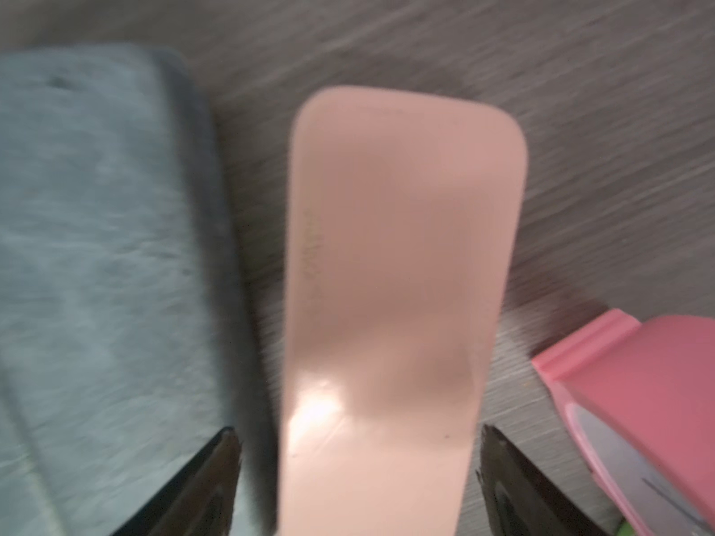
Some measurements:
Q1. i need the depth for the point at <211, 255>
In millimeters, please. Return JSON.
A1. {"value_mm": 91}

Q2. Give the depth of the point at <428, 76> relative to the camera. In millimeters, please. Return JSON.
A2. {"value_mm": 103}

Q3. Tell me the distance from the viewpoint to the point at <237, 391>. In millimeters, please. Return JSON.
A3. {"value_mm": 99}

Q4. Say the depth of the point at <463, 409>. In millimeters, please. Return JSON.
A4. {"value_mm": 92}

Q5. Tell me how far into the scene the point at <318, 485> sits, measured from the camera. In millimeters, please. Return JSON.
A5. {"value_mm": 96}

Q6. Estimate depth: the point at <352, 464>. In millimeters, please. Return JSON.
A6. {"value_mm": 95}

